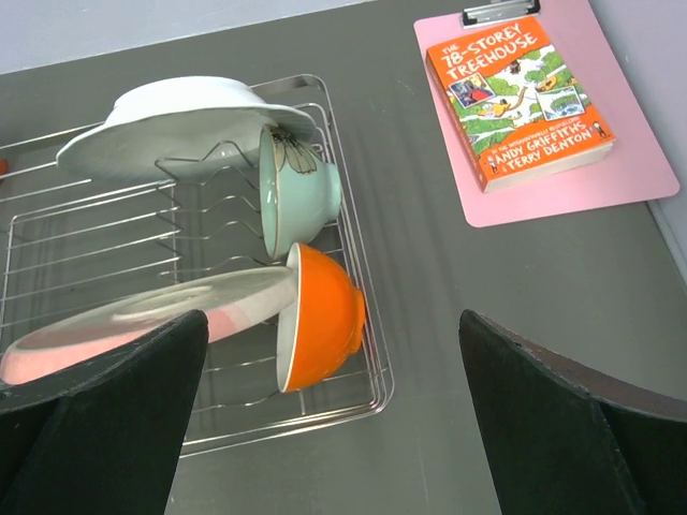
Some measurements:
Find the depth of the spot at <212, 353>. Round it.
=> From where the picture was taken, the spot at <212, 353> is about 16 inches away.
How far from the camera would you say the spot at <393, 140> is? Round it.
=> The depth of the spot at <393, 140> is 19 inches.
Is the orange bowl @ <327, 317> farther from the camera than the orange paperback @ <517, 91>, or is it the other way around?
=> Of the pair the orange bowl @ <327, 317> and the orange paperback @ <517, 91>, the one farther out is the orange paperback.
